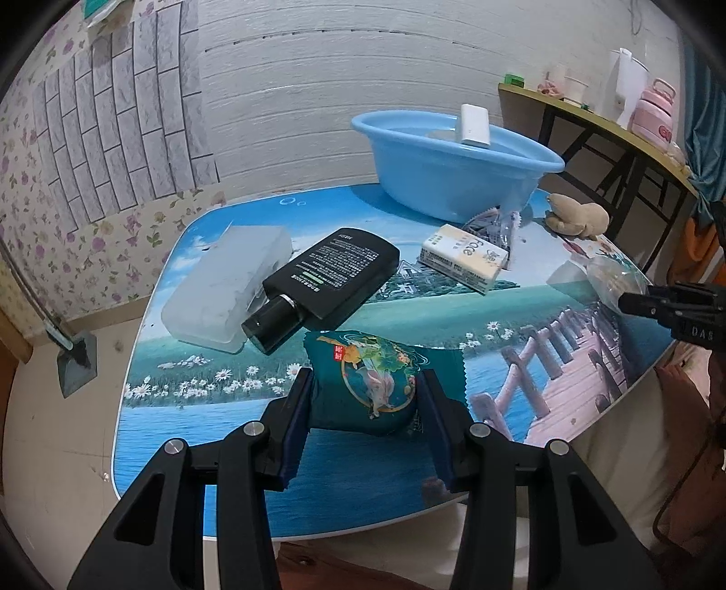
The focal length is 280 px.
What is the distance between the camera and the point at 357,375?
107 mm

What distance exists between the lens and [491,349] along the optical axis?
0.550 feet

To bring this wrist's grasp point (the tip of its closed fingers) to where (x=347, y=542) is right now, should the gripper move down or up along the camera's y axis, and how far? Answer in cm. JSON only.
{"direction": "down", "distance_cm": 7.8}

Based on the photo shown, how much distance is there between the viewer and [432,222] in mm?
281

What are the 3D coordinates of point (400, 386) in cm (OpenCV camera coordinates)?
(1.5, 3.4, 10.9)

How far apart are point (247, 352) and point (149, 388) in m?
0.08

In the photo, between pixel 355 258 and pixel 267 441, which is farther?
pixel 355 258

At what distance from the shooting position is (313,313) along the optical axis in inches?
6.30

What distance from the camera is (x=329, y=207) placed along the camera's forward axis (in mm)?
304

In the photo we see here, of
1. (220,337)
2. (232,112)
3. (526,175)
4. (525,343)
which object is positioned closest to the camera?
(220,337)

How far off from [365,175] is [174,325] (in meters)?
0.77

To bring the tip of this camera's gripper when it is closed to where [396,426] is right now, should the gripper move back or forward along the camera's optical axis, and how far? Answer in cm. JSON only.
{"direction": "back", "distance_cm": 2.9}

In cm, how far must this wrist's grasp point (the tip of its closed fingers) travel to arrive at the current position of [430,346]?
5.8

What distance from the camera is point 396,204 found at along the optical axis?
31.0cm

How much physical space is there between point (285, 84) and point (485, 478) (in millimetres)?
799

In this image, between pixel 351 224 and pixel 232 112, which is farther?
pixel 232 112

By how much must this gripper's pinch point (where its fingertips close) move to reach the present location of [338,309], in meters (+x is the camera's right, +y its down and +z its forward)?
(-0.016, -0.031, 0.037)

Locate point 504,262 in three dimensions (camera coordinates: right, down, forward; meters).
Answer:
(0.118, -0.034, 0.213)

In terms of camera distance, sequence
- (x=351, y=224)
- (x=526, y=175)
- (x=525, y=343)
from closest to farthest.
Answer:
(x=525, y=343)
(x=526, y=175)
(x=351, y=224)

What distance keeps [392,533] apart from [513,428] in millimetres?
86

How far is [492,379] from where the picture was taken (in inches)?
5.99

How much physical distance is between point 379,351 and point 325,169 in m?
0.75

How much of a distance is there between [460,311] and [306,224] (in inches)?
7.04

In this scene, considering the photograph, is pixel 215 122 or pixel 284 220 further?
pixel 215 122

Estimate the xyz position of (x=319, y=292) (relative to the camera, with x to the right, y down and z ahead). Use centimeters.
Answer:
(-2.8, -0.6, 17.0)

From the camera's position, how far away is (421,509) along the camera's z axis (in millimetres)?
103

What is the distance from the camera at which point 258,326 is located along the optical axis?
154 mm
